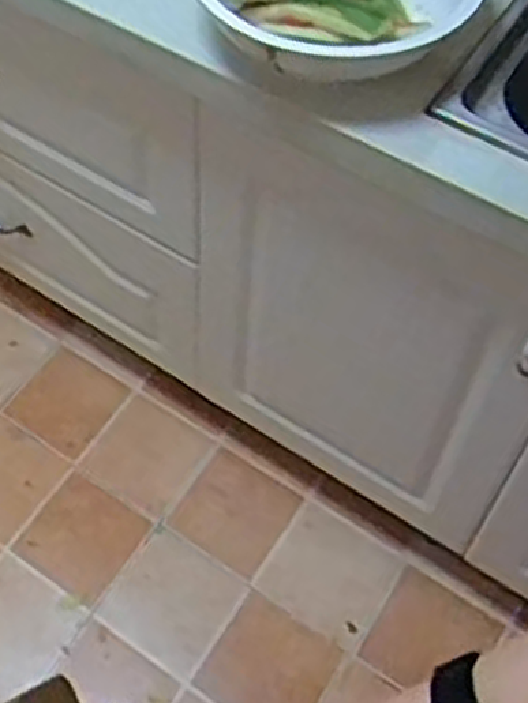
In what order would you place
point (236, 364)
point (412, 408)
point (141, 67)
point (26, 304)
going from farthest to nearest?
point (26, 304) → point (236, 364) → point (412, 408) → point (141, 67)

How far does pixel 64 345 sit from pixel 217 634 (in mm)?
464

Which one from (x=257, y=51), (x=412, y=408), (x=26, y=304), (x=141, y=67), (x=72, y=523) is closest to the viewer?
(x=257, y=51)

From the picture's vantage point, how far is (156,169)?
1042mm

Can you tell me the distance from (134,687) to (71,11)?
82.3 cm

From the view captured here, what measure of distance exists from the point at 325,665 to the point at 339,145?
771 mm

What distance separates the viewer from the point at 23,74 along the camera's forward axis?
3.431 ft

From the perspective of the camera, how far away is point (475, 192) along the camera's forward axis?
2.542ft

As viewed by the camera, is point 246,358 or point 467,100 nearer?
point 467,100

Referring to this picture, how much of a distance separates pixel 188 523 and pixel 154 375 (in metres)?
0.215

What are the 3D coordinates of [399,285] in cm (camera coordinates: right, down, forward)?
(12.6, -6.3, 96.3)

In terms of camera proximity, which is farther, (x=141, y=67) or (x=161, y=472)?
(x=161, y=472)

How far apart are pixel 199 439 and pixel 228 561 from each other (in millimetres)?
168

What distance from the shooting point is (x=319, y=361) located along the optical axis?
115.5 centimetres

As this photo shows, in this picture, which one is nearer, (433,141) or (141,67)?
(433,141)

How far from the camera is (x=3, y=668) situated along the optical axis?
1.286 m

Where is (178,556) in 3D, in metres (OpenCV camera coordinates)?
(-0.115, 0.268, 1.378)

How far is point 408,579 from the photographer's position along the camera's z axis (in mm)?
1383

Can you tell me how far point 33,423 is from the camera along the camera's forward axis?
1456 millimetres

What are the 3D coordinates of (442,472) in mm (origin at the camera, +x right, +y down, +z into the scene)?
(199, 133, 1189)

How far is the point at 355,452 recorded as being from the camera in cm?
126.4

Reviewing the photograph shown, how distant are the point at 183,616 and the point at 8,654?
0.223 m

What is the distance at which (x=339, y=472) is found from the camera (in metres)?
1.316
